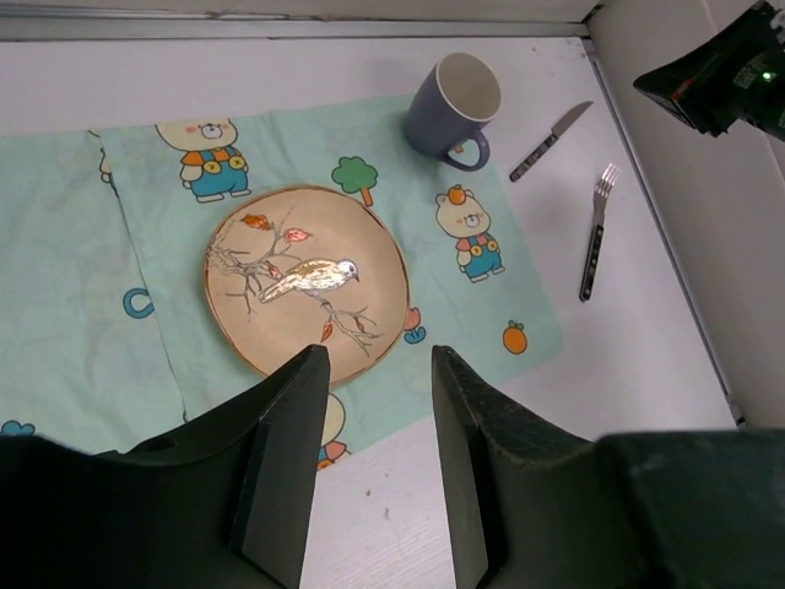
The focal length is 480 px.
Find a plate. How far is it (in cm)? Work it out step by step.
Location: (303, 266)
Edges: (262, 195), (353, 376)
Span in the image = sqrt((353 - 262)^2 + (376 - 195)^2) = 203 px
Actual span ≈ 19.7 cm
Depth = focal length * actual span / span in the image = 480 * 19.7 / 203 = 46.6 cm
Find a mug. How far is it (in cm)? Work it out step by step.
Location: (459, 97)
Edges: (439, 158), (477, 58)
Span in the image = sqrt((477 - 439)^2 + (158 - 58)^2) = 107 px
Actual span ≈ 11.3 cm
Depth = focal length * actual span / span in the image = 480 * 11.3 / 107 = 50.7 cm
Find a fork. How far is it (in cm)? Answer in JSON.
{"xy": [606, 183], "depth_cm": 70.3}
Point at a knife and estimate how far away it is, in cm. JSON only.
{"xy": [577, 111], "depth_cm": 71.1}
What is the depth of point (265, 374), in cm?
42.4
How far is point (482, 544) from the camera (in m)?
0.064
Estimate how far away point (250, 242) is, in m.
0.457
